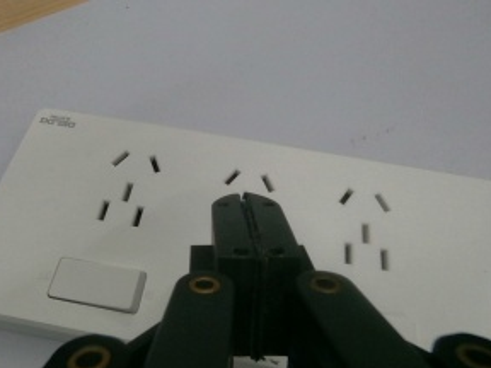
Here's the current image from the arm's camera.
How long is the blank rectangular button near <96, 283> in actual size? The object referred to as the blank rectangular button near <96, 283> is roughly 2.9 cm long.
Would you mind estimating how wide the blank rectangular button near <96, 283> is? For the blank rectangular button near <96, 283>, the width is 1.3 cm.
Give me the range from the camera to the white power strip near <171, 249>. The distance from the camera to the white power strip near <171, 249> comes out to 12.7 cm.
